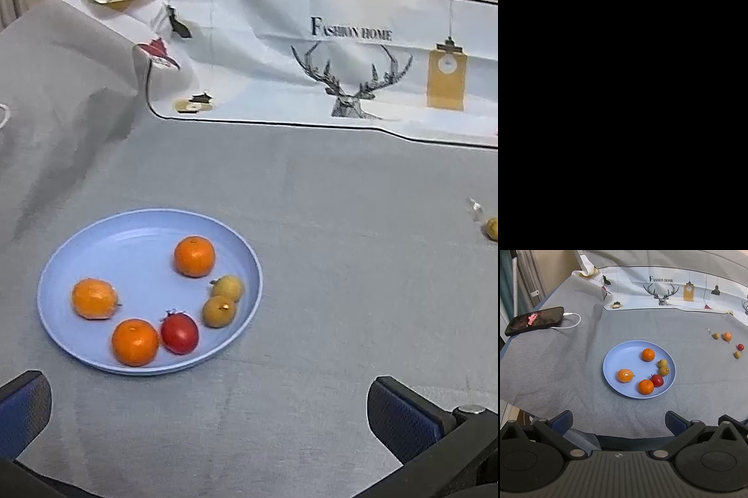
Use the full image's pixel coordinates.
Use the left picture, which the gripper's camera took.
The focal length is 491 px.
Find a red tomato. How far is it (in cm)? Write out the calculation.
Position in the image: (179, 333)
Endpoints: (179, 312), (179, 355)
Apparent size = 355 − 312 = 43 px
True size ≈ 3.4 cm
Depth = focal length × true size / apparent size = 491 × 3.4 / 43 = 38.8 cm
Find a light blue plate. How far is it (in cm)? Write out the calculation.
Position in the image: (84, 255)
Endpoints: (36, 293), (261, 293)
Apparent size = 261 − 36 = 225 px
True size ≈ 19.8 cm
Depth = focal length × true size / apparent size = 491 × 19.8 / 225 = 43.2 cm
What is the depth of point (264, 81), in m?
0.745
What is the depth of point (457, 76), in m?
0.648
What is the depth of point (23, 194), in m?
0.469
